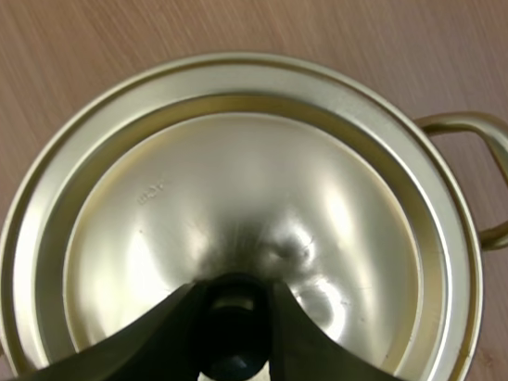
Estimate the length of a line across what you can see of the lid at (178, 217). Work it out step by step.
Physical size ≈ 17.2 cm
Edges: (14, 202), (477, 245)
Size in pixels = √((477 - 14)² + (245 - 202)²) = 465 px
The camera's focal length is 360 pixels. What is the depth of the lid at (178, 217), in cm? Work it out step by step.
Depth = focal length × physical size / size in pixels = 360 × 17.2 / 465 = 13.3 cm
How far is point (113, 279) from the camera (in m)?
0.140
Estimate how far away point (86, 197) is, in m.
0.138
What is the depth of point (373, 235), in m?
0.142
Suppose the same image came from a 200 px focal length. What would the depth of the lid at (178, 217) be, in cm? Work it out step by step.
Depth = focal length × physical size / size in pixels = 200 × 17.2 / 465 = 7.4 cm
